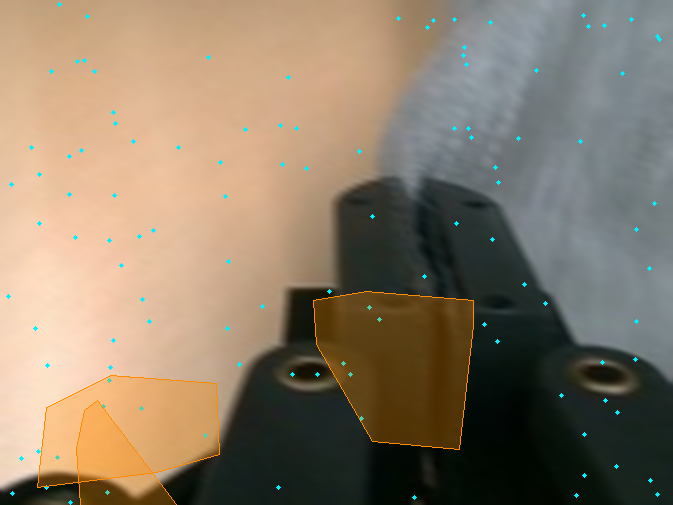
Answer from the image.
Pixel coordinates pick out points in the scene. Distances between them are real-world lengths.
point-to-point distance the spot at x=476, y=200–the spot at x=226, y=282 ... 6.2 centimeters
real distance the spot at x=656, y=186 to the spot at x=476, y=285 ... 10.3 centimeters
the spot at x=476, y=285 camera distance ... 8.6 centimeters
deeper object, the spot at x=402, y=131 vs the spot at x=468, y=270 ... The spot at x=402, y=131
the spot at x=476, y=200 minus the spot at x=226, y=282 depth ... -4.4 centimeters
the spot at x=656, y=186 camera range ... 17.1 centimeters
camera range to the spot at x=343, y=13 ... 19.1 centimeters
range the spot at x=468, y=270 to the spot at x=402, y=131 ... 6.2 centimeters
